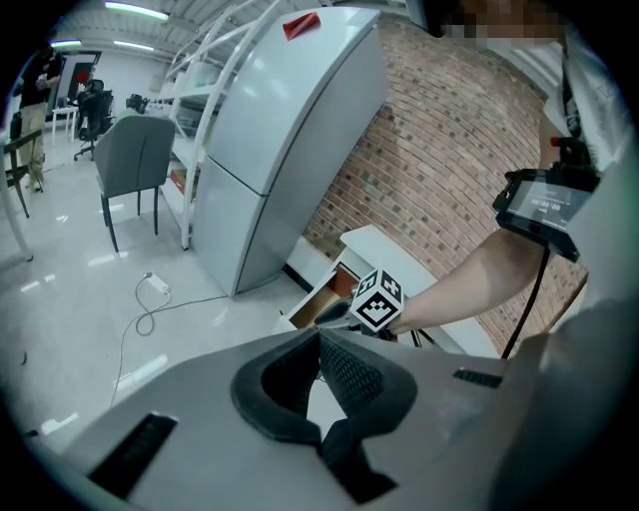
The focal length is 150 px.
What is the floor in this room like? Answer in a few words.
Shiny, pale and smooth
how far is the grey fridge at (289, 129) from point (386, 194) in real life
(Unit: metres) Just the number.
0.691
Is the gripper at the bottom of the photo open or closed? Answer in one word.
Open
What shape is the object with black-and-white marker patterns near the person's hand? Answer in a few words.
A cube
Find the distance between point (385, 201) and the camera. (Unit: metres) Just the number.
0.858
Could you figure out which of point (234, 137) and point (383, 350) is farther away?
point (234, 137)
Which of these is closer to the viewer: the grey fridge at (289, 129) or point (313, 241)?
grey fridge at (289, 129)
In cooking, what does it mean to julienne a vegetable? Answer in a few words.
Cut it into thin strips
